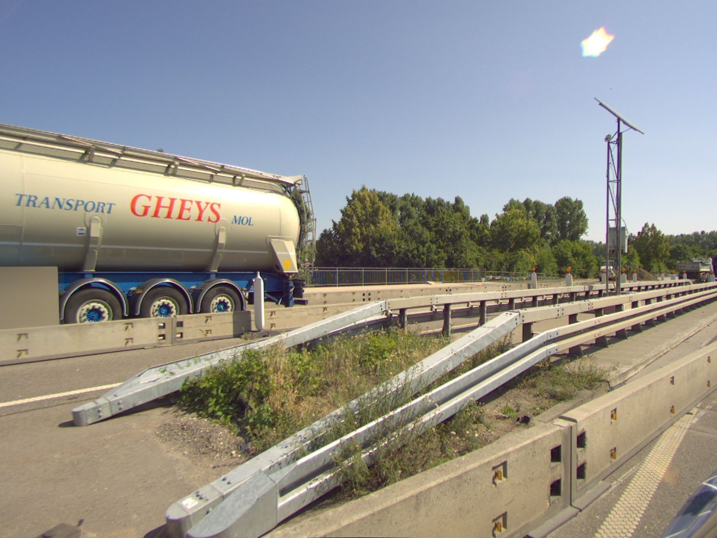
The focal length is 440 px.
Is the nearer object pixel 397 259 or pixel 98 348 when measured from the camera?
pixel 98 348

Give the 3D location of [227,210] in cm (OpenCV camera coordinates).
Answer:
(-304, -130, 1035)

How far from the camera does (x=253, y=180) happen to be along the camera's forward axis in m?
11.5

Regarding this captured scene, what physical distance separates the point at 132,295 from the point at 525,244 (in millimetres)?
49916

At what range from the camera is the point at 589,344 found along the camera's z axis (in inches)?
310

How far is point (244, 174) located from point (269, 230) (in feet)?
4.82

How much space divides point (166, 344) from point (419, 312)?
4.74 m

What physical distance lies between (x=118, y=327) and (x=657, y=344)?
31.3 feet

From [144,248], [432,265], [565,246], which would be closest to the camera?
[144,248]

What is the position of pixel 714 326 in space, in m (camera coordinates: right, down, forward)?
(9.09, 1.40, 11.34)

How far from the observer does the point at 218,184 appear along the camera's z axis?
34.3 ft

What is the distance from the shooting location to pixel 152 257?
31.3 ft

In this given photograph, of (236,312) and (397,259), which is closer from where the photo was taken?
(236,312)

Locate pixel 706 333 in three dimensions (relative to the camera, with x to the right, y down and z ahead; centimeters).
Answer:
(786, 141, 1003)

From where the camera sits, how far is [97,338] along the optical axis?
24.6 ft

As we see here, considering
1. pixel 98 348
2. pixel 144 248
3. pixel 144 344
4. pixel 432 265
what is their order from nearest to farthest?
pixel 98 348, pixel 144 344, pixel 144 248, pixel 432 265

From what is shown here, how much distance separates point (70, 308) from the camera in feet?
28.2

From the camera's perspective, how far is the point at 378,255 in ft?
136

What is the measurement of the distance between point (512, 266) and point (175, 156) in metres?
48.8

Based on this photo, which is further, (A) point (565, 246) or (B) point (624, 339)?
(A) point (565, 246)

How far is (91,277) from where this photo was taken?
8.89m

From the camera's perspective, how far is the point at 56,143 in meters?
8.38

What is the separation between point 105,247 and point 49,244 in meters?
0.91
